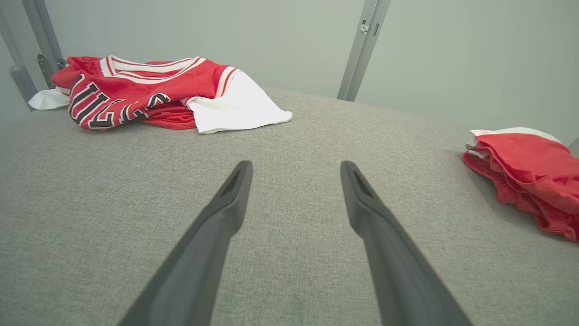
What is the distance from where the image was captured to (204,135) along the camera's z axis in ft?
0.86

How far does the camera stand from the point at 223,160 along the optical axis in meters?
0.24

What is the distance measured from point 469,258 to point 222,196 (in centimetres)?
23.4

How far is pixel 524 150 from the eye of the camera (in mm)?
268

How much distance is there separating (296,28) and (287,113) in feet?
1.34

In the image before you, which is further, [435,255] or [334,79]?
[334,79]

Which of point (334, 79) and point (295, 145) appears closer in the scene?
point (295, 145)

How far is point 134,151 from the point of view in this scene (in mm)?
228

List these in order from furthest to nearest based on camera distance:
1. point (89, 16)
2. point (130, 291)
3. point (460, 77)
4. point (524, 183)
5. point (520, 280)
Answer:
point (460, 77) > point (89, 16) > point (524, 183) > point (520, 280) > point (130, 291)

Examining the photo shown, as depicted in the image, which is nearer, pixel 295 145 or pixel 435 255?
pixel 435 255

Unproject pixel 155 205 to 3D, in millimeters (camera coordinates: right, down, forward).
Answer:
(-114, 42, 186)

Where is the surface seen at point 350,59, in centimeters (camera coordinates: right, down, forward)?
(18.5, -29.0, 66.3)

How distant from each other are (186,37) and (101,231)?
0.61 meters

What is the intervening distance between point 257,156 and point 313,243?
0.11 metres

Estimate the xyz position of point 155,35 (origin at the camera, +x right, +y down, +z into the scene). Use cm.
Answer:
(-37.5, -34.0, 60.5)

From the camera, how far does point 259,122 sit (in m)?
0.30

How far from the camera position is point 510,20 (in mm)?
598

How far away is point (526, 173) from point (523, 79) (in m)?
0.76

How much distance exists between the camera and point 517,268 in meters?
0.20

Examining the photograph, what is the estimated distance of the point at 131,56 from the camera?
0.64 meters

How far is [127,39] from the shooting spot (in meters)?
0.61

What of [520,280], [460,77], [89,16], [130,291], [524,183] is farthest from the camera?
[460,77]

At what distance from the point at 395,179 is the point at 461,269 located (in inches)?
4.08
